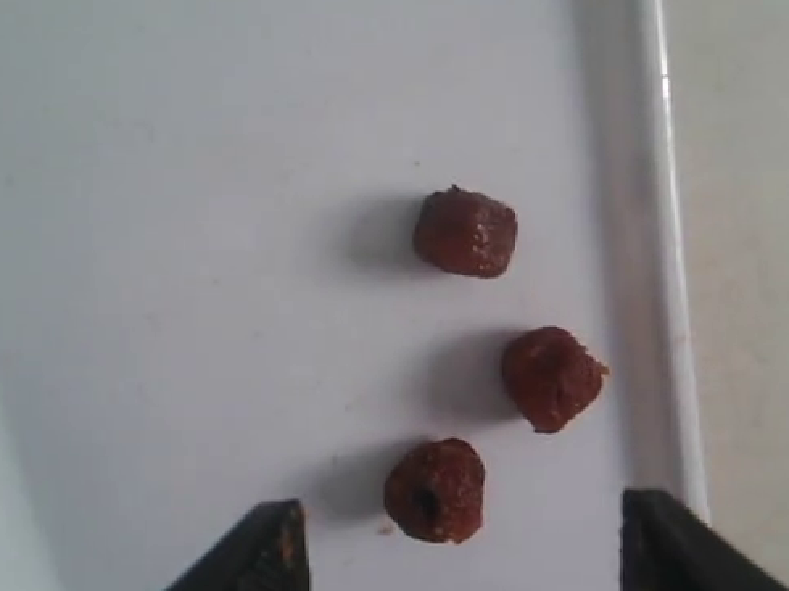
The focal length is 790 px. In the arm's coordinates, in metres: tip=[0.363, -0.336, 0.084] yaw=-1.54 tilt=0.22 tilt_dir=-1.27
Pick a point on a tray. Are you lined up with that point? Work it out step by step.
Tray: at (194, 322)
Where the gripper would land: (380, 355)
Offset right in the picture ≈ -0.047 m
Offset up in the picture ≈ 0.011 m
Picture right, in the arm's axes = (cos(yaw), sin(yaw)) = (cos(-1.54), sin(-1.54)) = (0.031, -1.000)
Picture up, in the arm's axes = (-sin(yaw), cos(yaw)) = (1.000, 0.031)
Move = offset right × picture right + offset up × picture up = -0.047 × (0.031, -1.000) + 0.011 × (1.000, 0.031) = (0.010, 0.047) m
Goal = tip + move = (0.363, -0.336) + (0.010, 0.047) = (0.373, -0.289) m
Distance to move = √(0.010² + 0.047²) = 0.048 m
Lined up (within 0.02 m)? 0.048 ≥ 0.02, so no
